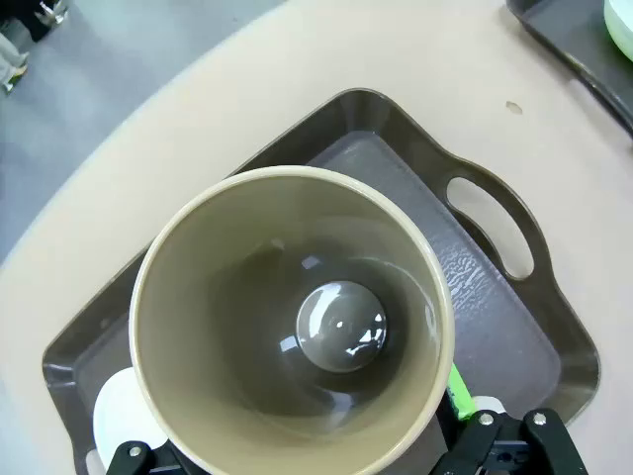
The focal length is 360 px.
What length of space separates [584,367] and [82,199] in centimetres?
42.7

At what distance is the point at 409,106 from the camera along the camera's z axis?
26.2 cm

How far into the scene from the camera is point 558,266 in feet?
0.76

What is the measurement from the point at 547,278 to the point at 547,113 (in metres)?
0.15

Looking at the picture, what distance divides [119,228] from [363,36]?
0.26m

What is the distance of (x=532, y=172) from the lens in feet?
0.81

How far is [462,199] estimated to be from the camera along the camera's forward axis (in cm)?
24.6

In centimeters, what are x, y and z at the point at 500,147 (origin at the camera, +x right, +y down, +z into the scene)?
(15.0, -7.7, 25.2)

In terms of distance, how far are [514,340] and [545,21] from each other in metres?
0.33

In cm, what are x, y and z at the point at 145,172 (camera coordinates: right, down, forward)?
(-13.4, -5.8, 26.5)

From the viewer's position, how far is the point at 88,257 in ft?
0.83

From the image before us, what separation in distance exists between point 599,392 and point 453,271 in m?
0.18

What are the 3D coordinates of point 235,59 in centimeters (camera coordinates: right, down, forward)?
(-6.6, -16.1, 28.0)

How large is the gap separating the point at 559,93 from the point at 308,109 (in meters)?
0.24

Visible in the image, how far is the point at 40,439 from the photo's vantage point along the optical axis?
0.756 ft

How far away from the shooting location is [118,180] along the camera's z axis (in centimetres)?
26.7

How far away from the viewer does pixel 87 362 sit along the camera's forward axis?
243 mm

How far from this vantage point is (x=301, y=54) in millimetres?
276
